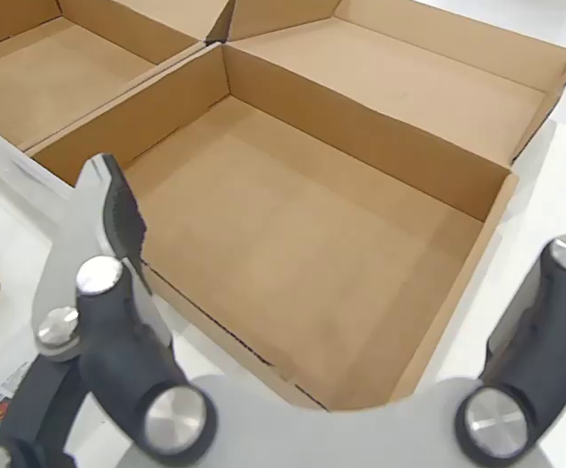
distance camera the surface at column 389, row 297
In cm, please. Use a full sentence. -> The surface at column 389, row 297 sits 33.7 cm from the camera.
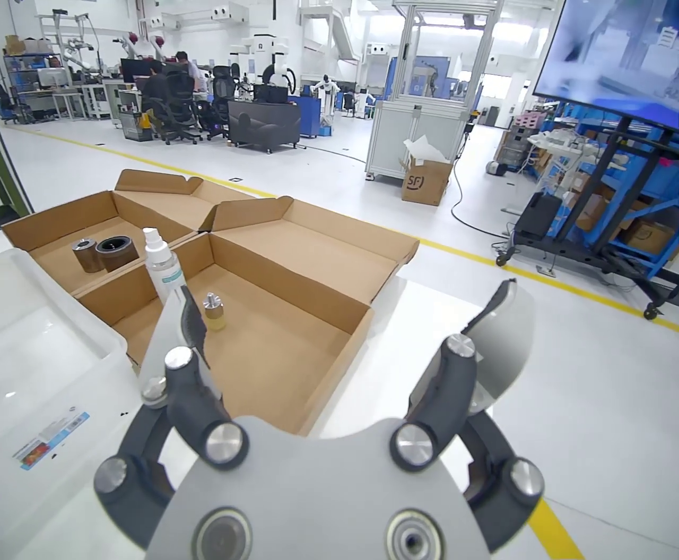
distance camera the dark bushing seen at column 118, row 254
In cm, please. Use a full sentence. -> The dark bushing seen at column 118, row 254 sits 38.6 cm from the camera.
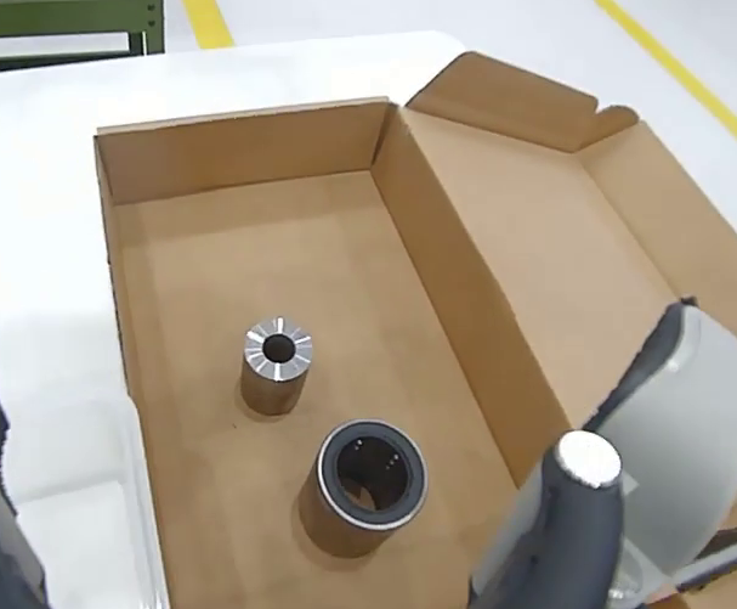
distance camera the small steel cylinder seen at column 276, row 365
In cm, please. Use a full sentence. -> The small steel cylinder seen at column 276, row 365 sits 30.4 cm from the camera.
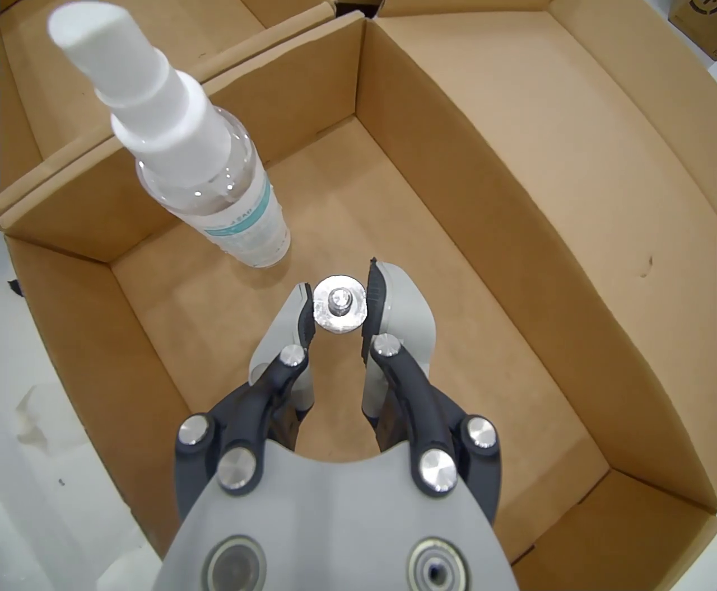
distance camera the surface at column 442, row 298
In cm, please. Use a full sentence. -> The surface at column 442, row 298 sits 17.7 cm from the camera.
